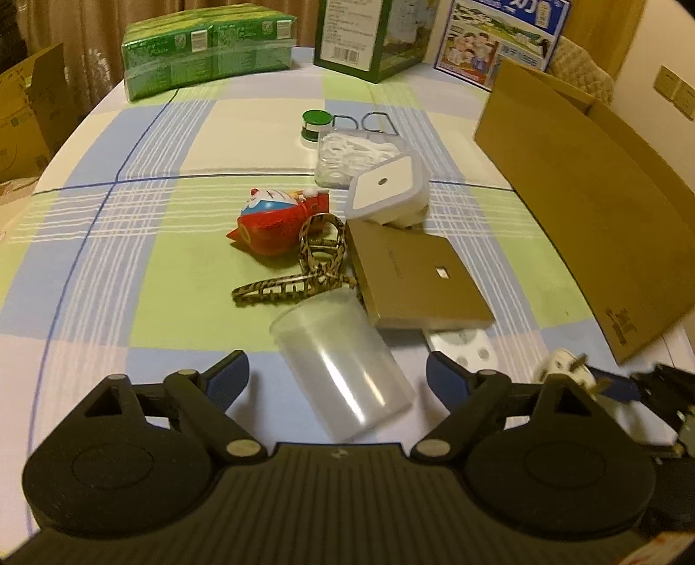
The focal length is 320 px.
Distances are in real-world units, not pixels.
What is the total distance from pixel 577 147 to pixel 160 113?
1.556ft

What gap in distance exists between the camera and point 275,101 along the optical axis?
1.219 ft

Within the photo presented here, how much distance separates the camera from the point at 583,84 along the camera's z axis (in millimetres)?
555

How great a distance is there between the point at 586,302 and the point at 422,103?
14.29 inches

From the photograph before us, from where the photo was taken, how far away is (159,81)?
34.8cm

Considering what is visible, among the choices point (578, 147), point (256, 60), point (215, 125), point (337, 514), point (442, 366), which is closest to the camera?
point (337, 514)

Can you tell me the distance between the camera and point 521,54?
0.447m

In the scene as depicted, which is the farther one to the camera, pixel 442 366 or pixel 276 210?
pixel 276 210

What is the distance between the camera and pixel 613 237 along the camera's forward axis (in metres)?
0.203

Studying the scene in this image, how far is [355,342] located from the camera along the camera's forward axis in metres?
0.169

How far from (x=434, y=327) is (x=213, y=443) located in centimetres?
14.6

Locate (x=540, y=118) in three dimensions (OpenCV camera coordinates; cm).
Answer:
(20.8, -16.4, 26.0)

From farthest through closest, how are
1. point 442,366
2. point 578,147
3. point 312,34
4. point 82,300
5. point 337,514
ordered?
point 312,34 → point 578,147 → point 82,300 → point 442,366 → point 337,514

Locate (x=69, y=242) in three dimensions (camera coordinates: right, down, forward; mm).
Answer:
(-230, -29, 204)

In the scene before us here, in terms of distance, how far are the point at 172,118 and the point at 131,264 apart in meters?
0.229

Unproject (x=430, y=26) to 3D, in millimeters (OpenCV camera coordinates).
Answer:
(189, -520, 505)

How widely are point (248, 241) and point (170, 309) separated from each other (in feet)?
0.225

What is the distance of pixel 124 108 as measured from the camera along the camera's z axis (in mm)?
339

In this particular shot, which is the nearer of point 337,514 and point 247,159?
point 337,514

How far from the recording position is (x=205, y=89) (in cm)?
38.0

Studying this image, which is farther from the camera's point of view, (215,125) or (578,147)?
(215,125)

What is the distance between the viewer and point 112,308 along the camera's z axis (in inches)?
7.09

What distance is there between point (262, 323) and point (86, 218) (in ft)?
0.653
